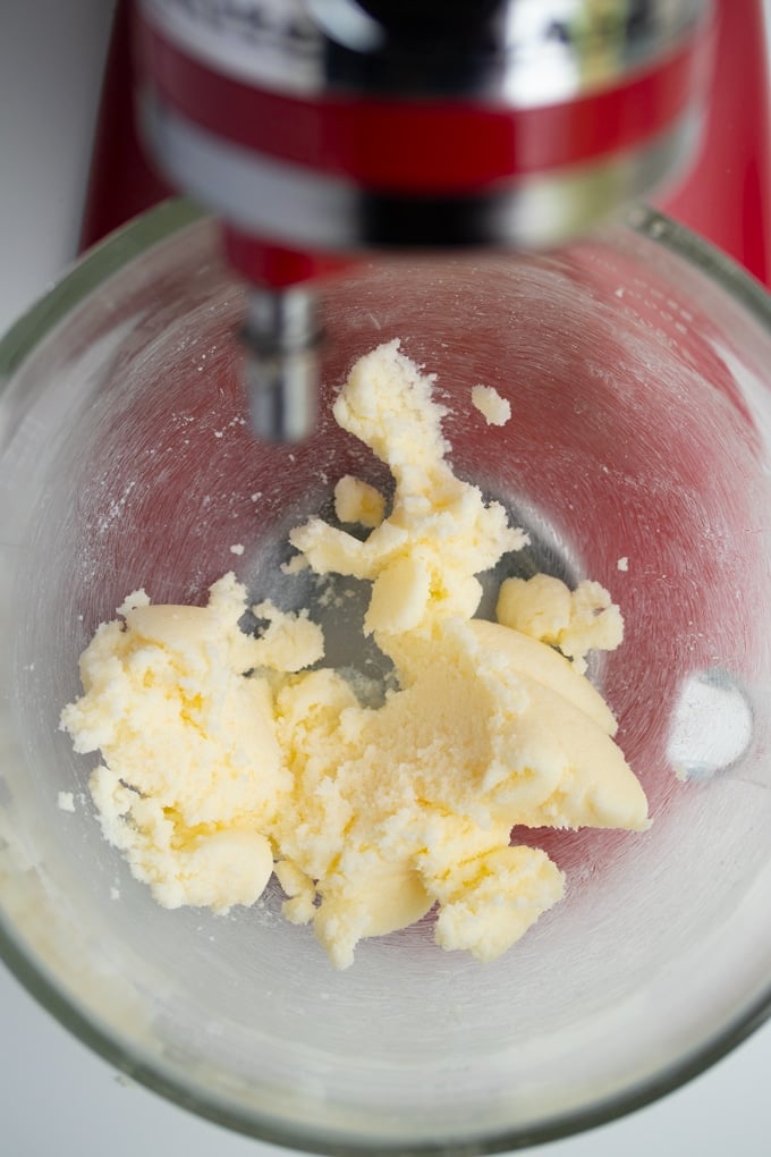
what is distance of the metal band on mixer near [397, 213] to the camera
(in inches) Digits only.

13.8

